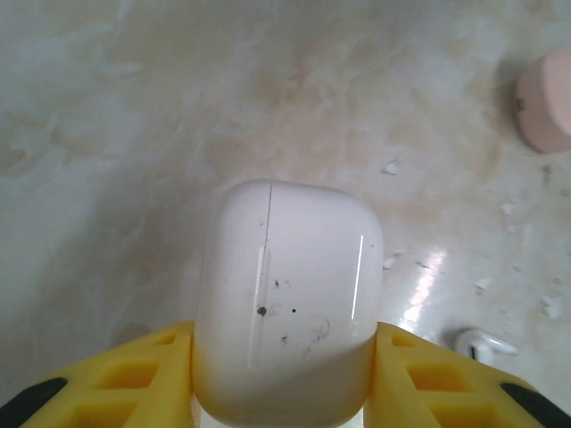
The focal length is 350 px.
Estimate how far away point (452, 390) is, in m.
0.07
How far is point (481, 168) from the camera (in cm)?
20.2
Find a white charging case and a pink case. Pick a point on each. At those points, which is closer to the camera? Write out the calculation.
White charging case: pixel (285, 304), depth ≈ 7.6 cm
Pink case: pixel (546, 102), depth ≈ 19.2 cm
Comparison: 7.6 < 19.2
Closer: white charging case
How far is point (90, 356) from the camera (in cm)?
14.6
